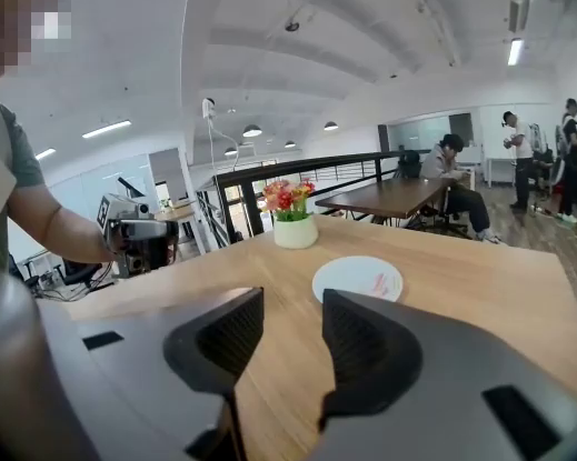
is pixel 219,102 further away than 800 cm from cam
no
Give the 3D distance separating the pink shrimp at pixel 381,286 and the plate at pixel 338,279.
7.9 cm
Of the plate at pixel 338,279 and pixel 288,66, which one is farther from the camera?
pixel 288,66
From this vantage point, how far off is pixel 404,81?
358.9 cm
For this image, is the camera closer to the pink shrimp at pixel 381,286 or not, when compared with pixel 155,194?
yes
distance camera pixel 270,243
53.9 cm
